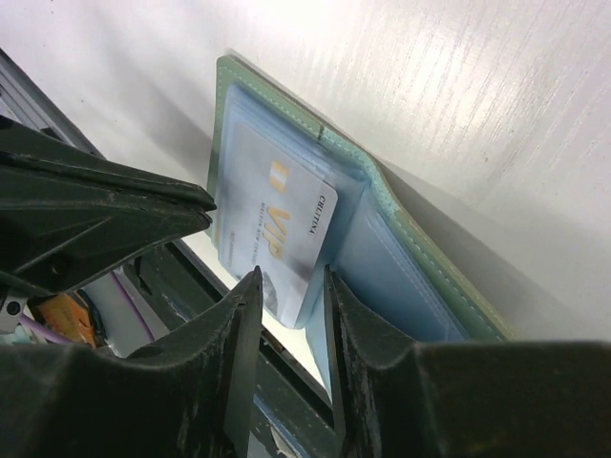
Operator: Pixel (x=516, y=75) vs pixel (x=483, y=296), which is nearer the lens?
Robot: Pixel (x=516, y=75)
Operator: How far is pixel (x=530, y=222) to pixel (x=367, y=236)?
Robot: 1.9 inches
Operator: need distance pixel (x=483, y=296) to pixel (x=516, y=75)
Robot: 2.5 inches
